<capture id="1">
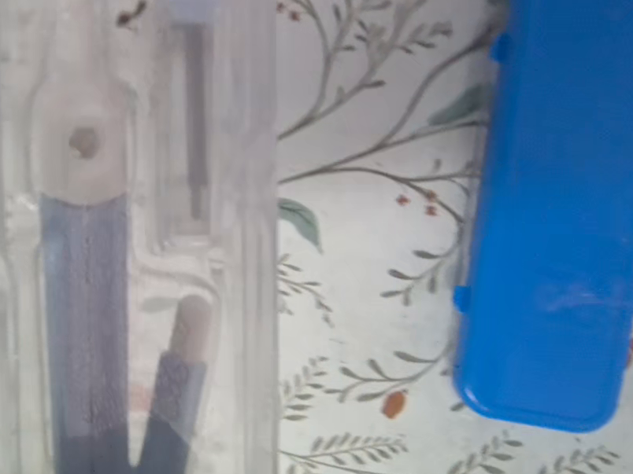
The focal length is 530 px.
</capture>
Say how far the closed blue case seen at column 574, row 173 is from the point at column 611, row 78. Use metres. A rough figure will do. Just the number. 0.03
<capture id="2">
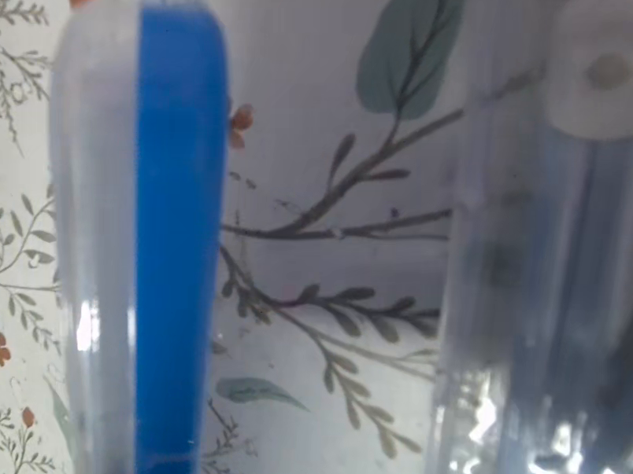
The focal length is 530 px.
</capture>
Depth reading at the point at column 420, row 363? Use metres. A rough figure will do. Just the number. 0.12
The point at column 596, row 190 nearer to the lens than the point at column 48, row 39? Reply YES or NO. YES.
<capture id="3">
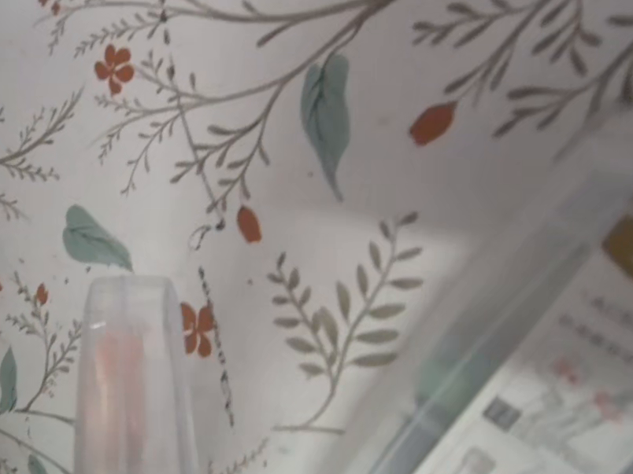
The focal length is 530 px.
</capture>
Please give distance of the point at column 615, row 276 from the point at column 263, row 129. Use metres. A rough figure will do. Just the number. 0.08
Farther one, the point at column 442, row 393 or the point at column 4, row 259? point at column 4, row 259
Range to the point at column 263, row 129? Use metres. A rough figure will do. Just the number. 0.15
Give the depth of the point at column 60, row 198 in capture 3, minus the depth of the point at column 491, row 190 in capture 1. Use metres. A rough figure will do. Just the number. -0.05
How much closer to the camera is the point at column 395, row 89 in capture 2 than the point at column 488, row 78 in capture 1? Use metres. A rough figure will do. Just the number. 0.13
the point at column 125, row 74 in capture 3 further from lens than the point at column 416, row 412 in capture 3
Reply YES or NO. YES.
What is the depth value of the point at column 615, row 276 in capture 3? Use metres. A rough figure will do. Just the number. 0.12
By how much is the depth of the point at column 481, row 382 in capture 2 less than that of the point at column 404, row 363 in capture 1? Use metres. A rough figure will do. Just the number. 0.12
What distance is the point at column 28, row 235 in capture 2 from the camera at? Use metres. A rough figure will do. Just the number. 0.15
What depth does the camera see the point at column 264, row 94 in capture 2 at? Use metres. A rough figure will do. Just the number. 0.11
